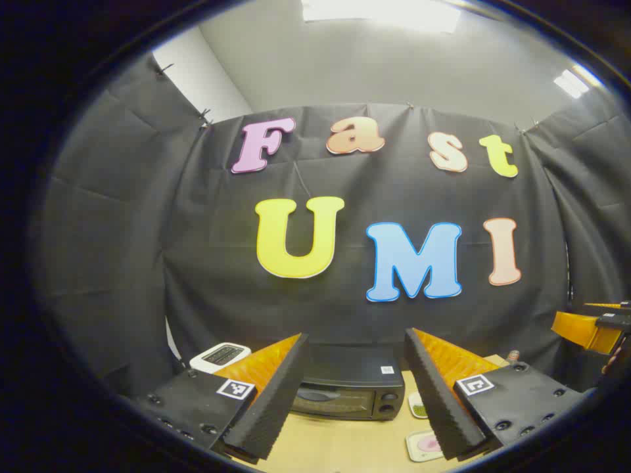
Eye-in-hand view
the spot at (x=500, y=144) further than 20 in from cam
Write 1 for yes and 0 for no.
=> 1
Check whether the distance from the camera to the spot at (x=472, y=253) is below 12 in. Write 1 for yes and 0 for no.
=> 0
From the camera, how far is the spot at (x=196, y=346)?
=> Approximately 31.6 in
